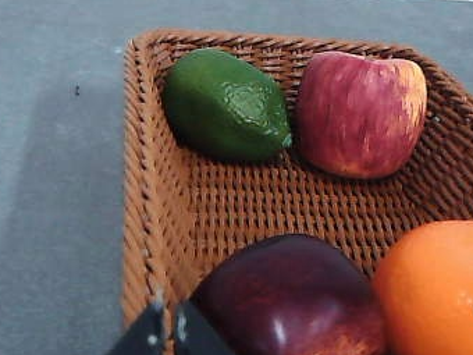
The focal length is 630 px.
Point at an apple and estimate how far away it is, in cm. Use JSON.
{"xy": [359, 105], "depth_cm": 33.3}
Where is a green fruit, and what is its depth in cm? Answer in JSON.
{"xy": [223, 107], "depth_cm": 35.0}
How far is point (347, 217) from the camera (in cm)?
34.4
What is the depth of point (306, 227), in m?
0.333
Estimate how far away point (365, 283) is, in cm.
22.0
